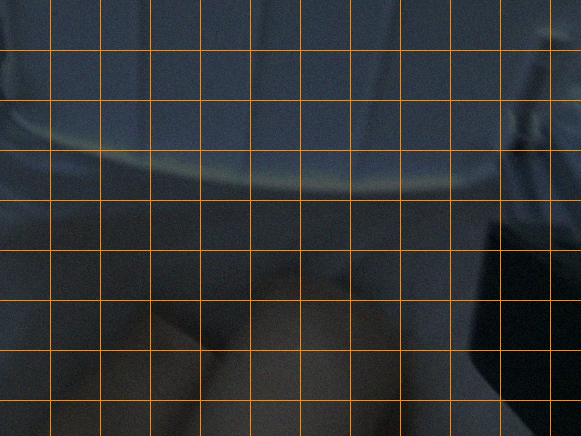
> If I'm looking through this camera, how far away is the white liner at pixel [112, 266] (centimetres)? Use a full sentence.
The range from the camera to the white liner at pixel [112, 266] is 25.7 centimetres.
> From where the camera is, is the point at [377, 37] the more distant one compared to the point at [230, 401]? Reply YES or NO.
NO
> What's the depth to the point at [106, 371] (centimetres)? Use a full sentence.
The point at [106, 371] lies at roughly 27.6 centimetres from the camera.
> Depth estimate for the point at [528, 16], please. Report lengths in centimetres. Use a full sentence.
The point at [528, 16] lies at roughly 17.1 centimetres from the camera.
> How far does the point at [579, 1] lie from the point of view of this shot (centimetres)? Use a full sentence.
The z-distance from the camera to the point at [579, 1] is 16.9 centimetres.
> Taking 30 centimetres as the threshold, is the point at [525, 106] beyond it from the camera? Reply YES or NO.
NO
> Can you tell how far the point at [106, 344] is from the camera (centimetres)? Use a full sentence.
In camera coordinates, the point at [106, 344] has a depth of 29.2 centimetres.
